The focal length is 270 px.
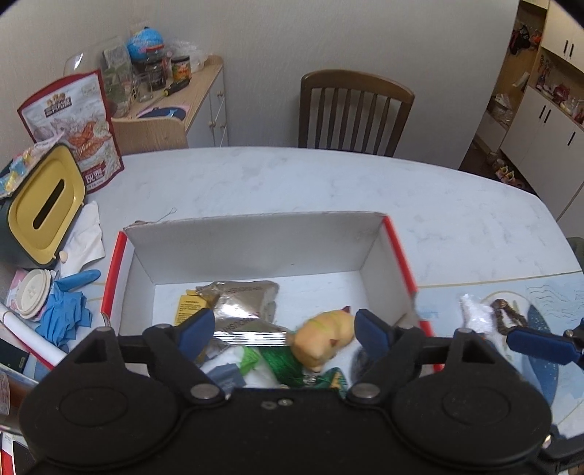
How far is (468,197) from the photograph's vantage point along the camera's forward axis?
0.48 m

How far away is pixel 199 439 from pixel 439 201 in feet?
1.77

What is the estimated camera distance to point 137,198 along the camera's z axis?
420 mm

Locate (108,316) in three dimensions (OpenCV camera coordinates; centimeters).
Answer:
(-15.1, 5.7, 19.0)

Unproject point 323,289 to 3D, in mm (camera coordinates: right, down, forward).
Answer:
(46, 50, 336)

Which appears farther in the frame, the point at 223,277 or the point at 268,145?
the point at 268,145

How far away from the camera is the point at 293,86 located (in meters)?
0.97

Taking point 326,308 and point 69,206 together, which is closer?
point 326,308

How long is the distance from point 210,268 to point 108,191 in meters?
0.30

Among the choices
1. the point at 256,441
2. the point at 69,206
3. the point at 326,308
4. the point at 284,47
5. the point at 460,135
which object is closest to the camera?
the point at 256,441

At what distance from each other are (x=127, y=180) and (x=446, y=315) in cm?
58.4

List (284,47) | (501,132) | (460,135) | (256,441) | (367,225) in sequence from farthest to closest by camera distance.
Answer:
(501,132), (460,135), (284,47), (367,225), (256,441)

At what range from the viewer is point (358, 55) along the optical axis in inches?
33.58

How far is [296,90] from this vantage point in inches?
38.71

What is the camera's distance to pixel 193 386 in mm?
60

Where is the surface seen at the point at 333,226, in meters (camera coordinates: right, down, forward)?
(0.049, -0.024, 0.280)

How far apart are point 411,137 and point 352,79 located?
0.49m

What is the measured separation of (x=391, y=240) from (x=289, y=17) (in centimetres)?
96.8

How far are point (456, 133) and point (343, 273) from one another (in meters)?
1.28

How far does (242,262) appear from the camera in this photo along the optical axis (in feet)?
1.02

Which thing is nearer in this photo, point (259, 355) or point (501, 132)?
point (259, 355)

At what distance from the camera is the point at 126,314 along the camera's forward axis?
227 millimetres

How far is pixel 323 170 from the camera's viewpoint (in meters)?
0.48
